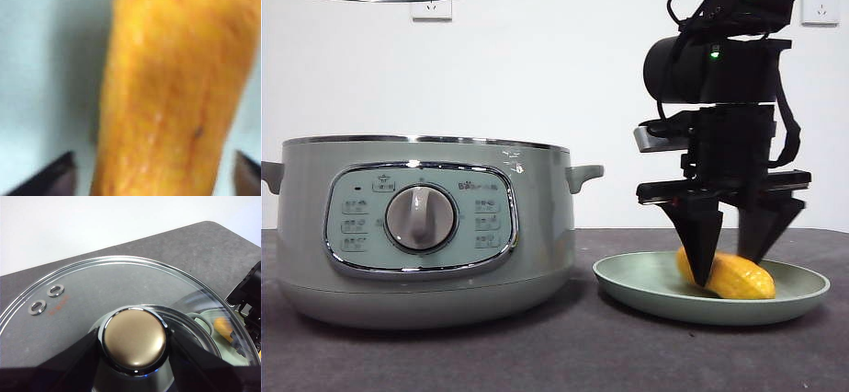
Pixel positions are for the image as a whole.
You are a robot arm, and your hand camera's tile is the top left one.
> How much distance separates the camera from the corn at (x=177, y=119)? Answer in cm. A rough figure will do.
Looks like 11 centimeters.
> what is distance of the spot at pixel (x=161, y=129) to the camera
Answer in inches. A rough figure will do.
Around 4 inches.
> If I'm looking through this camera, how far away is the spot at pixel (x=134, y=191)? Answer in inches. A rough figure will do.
Somewhere near 4 inches.
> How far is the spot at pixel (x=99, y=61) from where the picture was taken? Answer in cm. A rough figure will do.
Roughly 14 centimeters from the viewpoint.
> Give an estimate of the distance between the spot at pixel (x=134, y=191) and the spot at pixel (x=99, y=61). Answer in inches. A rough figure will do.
My estimate is 2 inches.
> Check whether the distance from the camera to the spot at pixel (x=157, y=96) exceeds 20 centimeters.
nope
